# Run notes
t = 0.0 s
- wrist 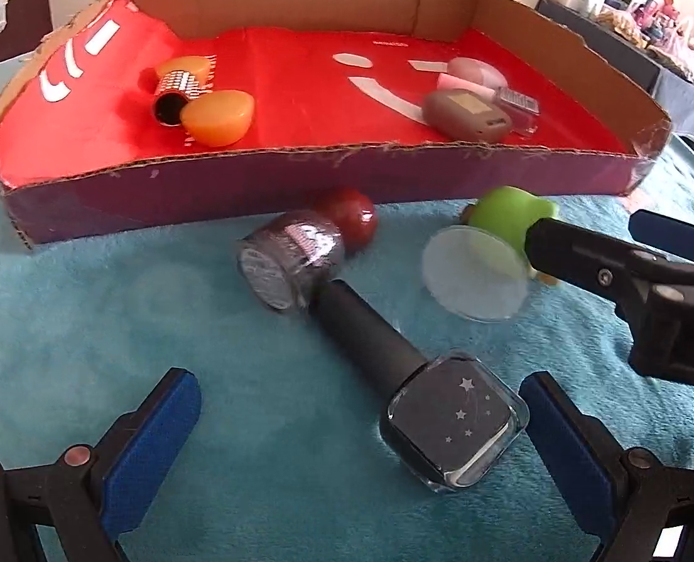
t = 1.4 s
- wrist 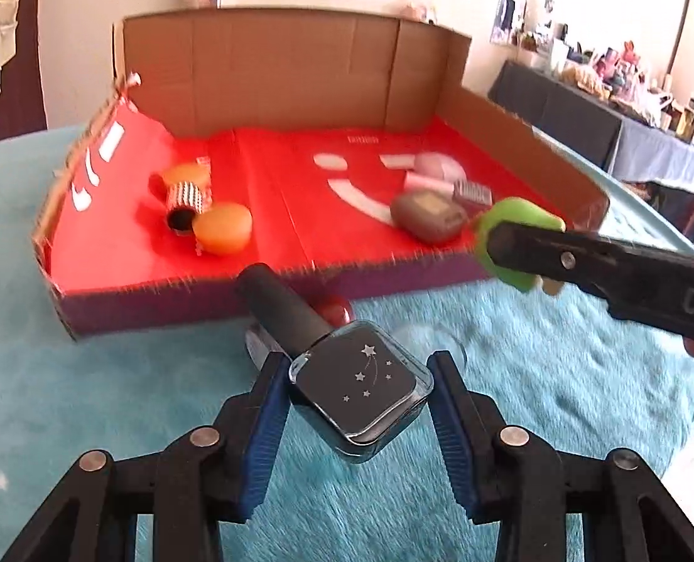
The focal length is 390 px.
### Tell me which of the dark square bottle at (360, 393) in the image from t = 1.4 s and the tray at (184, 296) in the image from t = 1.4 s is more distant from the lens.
tray

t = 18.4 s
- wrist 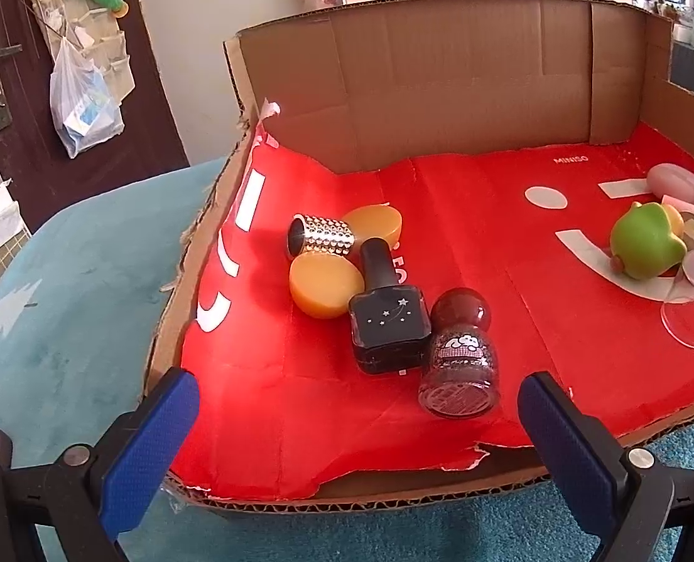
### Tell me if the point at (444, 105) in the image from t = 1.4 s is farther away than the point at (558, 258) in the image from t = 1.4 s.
yes

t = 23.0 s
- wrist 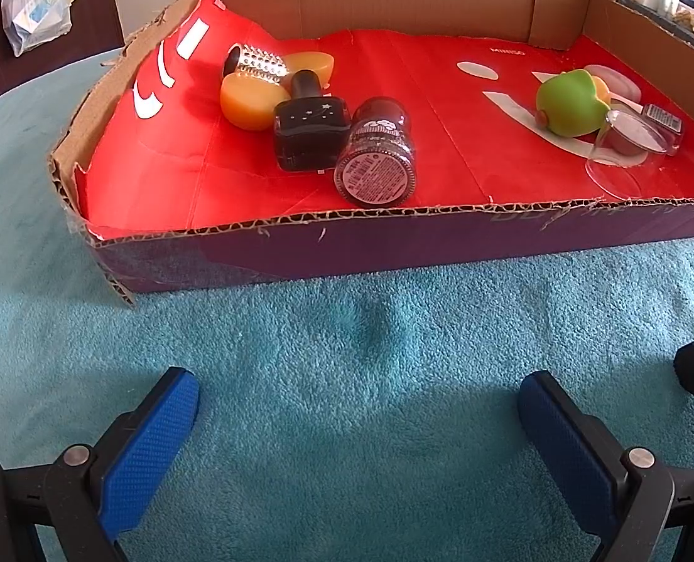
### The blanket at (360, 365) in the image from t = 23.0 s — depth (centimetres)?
11.4

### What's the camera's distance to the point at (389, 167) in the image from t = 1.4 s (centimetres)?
36.5

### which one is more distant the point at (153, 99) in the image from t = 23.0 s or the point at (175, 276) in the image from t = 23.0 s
point at (153, 99) in the image from t = 23.0 s

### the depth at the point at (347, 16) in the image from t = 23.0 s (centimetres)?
26.7

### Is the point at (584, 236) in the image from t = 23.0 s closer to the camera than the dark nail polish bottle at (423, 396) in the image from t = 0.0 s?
no

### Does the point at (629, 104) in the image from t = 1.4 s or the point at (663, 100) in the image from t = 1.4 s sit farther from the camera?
point at (663, 100) in the image from t = 1.4 s

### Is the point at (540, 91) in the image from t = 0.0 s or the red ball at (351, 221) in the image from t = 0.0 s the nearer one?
red ball at (351, 221) in the image from t = 0.0 s

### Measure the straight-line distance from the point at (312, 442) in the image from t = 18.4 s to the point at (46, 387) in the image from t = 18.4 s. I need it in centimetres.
19.0

